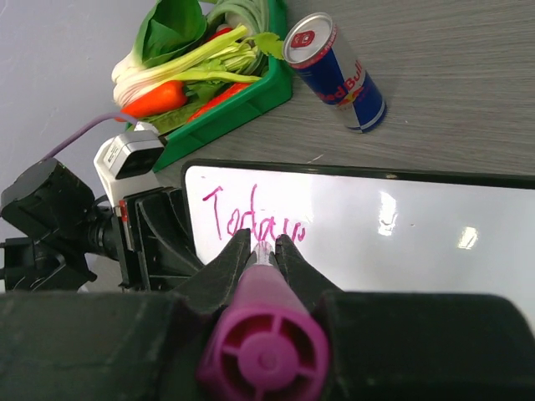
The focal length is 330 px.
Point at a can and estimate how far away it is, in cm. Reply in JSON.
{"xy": [320, 54], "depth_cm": 26.9}
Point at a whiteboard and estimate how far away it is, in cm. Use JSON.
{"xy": [376, 234], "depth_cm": 19.6}
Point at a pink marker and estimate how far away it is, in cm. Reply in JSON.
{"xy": [266, 352], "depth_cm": 5.0}
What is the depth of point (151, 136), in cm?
30.3
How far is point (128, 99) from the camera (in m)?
0.57
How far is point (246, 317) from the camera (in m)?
0.05
